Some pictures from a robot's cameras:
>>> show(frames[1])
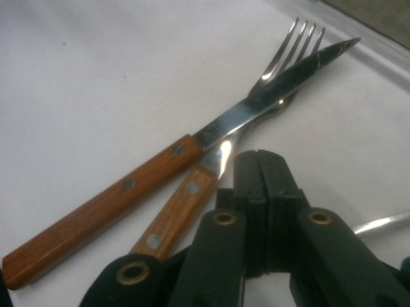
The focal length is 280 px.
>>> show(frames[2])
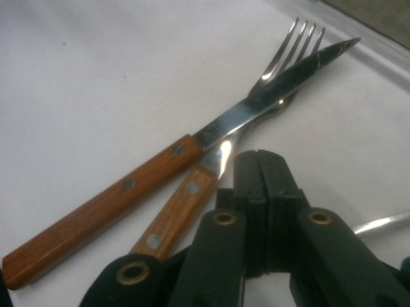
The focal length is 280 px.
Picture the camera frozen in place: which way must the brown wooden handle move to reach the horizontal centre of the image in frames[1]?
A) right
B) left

A)

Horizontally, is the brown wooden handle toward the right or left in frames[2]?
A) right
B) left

B)

